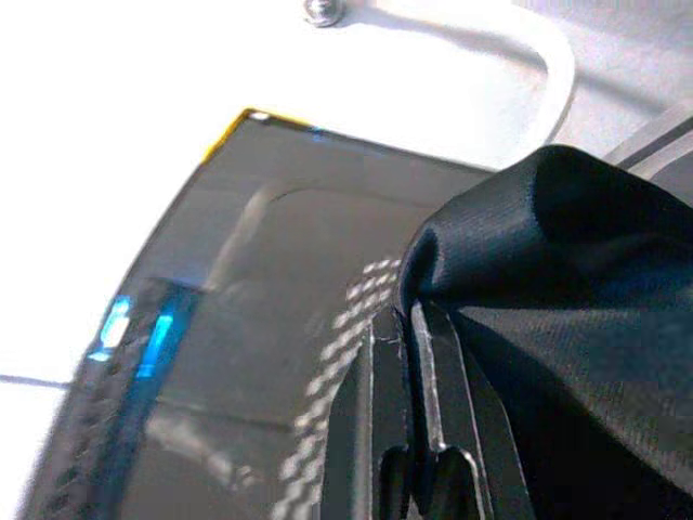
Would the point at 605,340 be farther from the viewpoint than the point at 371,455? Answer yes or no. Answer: Yes.
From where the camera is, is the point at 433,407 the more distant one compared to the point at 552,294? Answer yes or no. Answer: No.
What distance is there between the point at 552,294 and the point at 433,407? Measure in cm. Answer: Approximately 4 centimetres.
